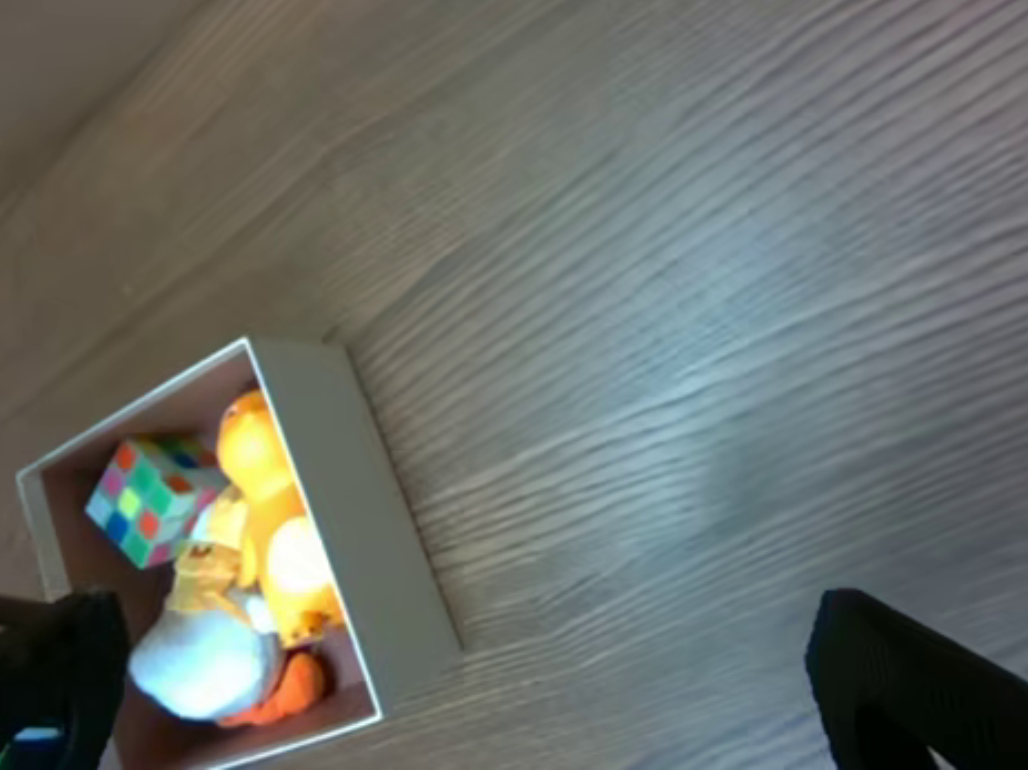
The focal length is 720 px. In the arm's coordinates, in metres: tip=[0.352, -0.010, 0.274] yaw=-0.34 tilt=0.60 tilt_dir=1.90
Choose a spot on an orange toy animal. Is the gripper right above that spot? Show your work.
Orange toy animal: at (265, 522)
Going straight down, the gripper lands at: (685, 454)
Error right in the image ≈ -0.212 m
Error up in the image ≈ -0.040 m
Image right, in the arm's axes = (cos(yaw), sin(yaw)) = (cos(-0.34), sin(-0.34)) = (0.943, -0.333)
Image up, in the arm's axes = (-sin(yaw), cos(yaw)) = (0.333, 0.943)
Move = error right × image right + error up × image up = -0.212 × (0.943, -0.333) + (-0.040) × (0.333, 0.943) = (-0.213, 0.033) m
New position = tip + move = (0.352, -0.010) + (-0.213, 0.033) = (0.139, 0.023) m
Length of the move = √((-0.213)² + 0.033²) = 0.216 m
Lined up (within 0.02 m)? 0.216 ≥ 0.02, so no
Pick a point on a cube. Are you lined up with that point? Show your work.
Cube: at (160, 482)
Going straight down, the gripper lands at: (685, 454)
Error right in the image ≈ -0.291 m
Error up in the image ≈ -0.023 m
Image right, in the arm's axes = (cos(yaw), sin(yaw)) = (cos(-0.34), sin(-0.34)) = (0.943, -0.333)
Image up, in the arm's axes = (-sin(yaw), cos(yaw)) = (0.333, 0.943)
Move = error right × image right + error up × image up = -0.291 × (0.943, -0.333) + (-0.023) × (0.333, 0.943) = (-0.282, 0.075) m
New position = tip + move = (0.352, -0.010) + (-0.282, 0.075) = (0.070, 0.065) m
Length of the move = √((-0.282)² + 0.075²) = 0.292 m
Lined up (within 0.02 m)? 0.292 ≥ 0.02, so no
